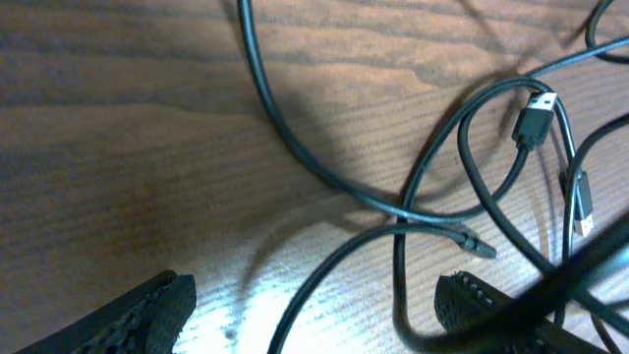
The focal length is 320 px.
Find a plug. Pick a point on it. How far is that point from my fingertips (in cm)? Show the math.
Where the fingertips would meet: pixel (313, 290), depth ≈ 9.5 cm
Plug: pixel (532, 128), depth ≈ 16.8 cm
Forward = object depth - fingertip depth = 16.8 - 9.5 = 7.3 cm
Right of the fingertips ≈ 11.5 cm
Down from the fingertips ≈ -6.0 cm
Distance = √(forward² + right² + down²) = √(7.3² + 11.5² + (-6.0)²) = 14.9 cm
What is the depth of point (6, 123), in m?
0.088
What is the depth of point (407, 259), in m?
0.148
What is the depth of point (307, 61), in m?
0.126
